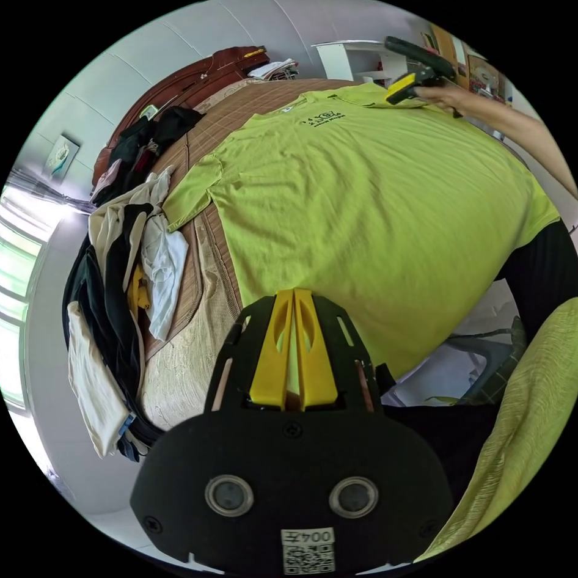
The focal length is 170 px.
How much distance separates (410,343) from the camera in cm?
12.2

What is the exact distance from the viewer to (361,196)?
190mm

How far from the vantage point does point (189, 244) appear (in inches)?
11.65

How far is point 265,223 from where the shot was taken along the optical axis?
233mm

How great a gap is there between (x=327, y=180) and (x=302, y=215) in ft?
0.246

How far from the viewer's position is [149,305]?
0.969 ft

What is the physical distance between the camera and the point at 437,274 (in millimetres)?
123

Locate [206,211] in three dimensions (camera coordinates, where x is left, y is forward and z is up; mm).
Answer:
(168, 311, 159)

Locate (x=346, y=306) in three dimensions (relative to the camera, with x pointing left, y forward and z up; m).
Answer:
(-0.051, 0.146, -0.015)

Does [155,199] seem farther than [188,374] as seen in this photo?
Yes

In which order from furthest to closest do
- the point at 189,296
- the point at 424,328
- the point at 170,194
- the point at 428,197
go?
the point at 170,194
the point at 189,296
the point at 428,197
the point at 424,328

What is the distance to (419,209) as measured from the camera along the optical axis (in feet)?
0.488

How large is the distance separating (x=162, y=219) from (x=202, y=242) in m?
0.207

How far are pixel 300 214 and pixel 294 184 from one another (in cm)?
6.9

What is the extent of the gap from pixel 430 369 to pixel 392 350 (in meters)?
0.535

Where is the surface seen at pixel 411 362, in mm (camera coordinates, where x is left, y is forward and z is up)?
(-109, 121, -63)

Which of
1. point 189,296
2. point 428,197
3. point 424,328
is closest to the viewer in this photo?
point 424,328

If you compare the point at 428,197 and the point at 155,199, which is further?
the point at 155,199

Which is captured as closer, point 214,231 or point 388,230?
point 388,230

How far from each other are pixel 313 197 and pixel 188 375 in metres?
0.286

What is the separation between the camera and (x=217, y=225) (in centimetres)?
28.2

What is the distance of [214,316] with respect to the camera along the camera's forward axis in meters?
0.208

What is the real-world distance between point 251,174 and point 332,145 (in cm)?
16.2
